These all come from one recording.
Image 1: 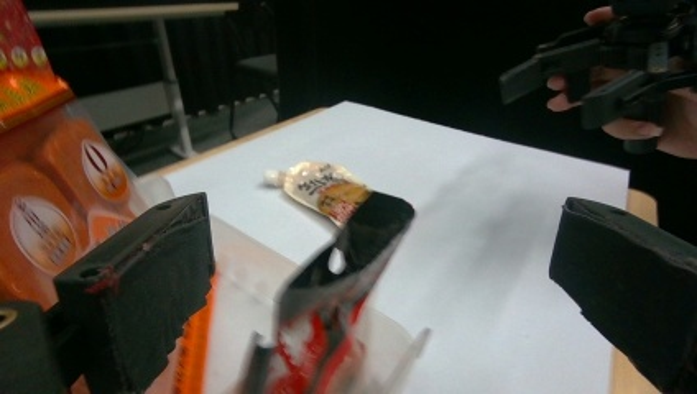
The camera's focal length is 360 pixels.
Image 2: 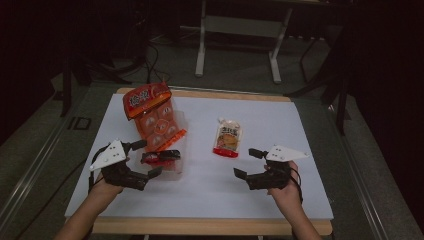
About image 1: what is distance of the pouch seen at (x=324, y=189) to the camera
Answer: 416 mm.
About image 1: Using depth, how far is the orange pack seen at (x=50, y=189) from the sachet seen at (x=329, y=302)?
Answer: 147 mm.
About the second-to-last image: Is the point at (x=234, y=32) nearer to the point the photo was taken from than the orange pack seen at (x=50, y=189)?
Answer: No.
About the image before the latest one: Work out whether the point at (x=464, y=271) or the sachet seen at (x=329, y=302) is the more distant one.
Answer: The point at (x=464, y=271).
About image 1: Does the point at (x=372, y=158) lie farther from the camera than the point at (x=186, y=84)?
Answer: No.
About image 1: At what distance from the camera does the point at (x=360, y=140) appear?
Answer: 581 mm.
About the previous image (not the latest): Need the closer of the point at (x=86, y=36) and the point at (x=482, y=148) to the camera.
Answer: The point at (x=482, y=148).
